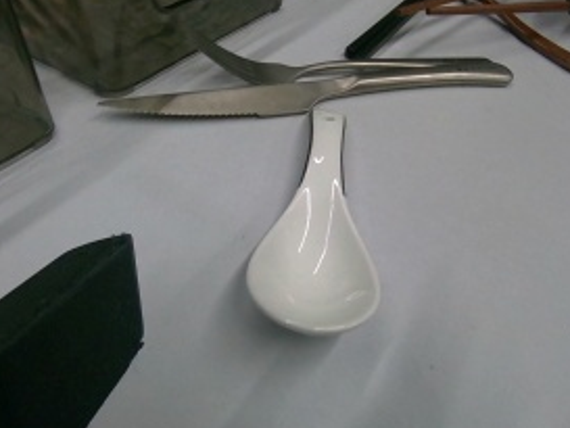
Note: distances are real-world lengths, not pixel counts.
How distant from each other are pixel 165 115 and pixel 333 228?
0.10m

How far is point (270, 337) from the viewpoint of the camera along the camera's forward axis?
0.15m

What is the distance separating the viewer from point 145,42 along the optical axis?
0.22m

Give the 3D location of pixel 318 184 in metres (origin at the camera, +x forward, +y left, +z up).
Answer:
(0.179, -0.013, 0.011)

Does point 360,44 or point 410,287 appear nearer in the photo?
point 410,287

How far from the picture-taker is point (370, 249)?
0.578 feet

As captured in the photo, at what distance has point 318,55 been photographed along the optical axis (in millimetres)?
271

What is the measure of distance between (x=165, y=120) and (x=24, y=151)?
60mm

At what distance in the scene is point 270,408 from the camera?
13.4 centimetres

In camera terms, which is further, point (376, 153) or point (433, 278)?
point (376, 153)

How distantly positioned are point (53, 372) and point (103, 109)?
0.590 feet

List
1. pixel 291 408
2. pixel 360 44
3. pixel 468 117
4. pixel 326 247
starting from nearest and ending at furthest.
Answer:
pixel 291 408, pixel 326 247, pixel 468 117, pixel 360 44

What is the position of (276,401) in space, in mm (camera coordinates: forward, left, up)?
(135, 2, -56)

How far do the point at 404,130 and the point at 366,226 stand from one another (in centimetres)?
7.1

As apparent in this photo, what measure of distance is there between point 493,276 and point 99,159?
169mm

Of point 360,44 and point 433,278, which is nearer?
point 433,278

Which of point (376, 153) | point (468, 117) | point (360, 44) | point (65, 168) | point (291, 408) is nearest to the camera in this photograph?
point (291, 408)

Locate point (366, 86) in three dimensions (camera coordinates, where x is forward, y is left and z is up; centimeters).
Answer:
(24.6, -4.5, 6.9)

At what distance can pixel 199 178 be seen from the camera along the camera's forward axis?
0.20 meters

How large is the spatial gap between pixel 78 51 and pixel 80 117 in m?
0.03

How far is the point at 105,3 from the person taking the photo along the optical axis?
19.8cm

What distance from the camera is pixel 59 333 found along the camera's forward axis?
63 mm

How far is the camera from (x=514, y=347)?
0.498 feet
